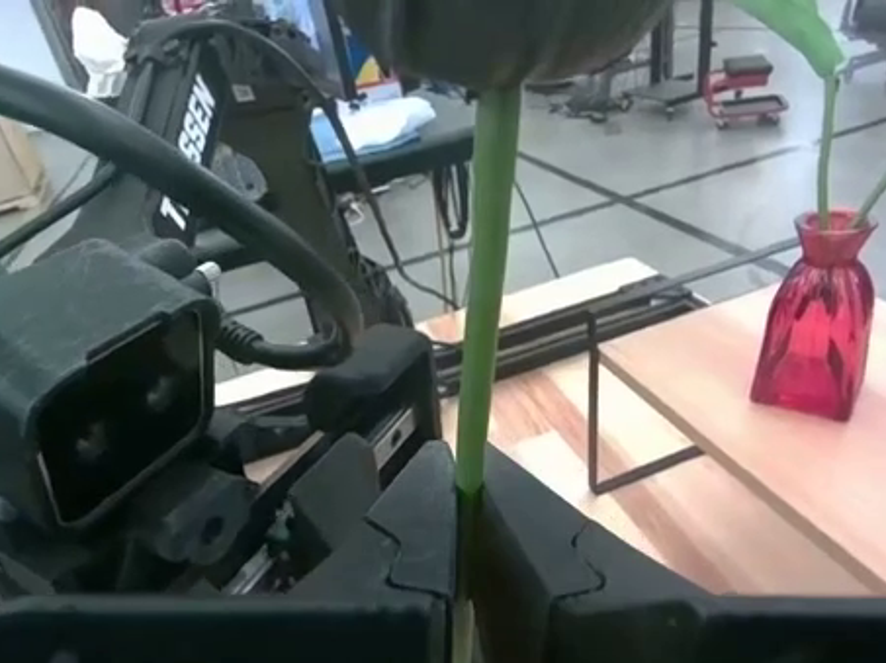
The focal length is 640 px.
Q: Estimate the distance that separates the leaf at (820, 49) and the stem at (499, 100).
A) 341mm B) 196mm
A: A) 341mm
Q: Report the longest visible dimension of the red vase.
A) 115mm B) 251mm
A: A) 115mm
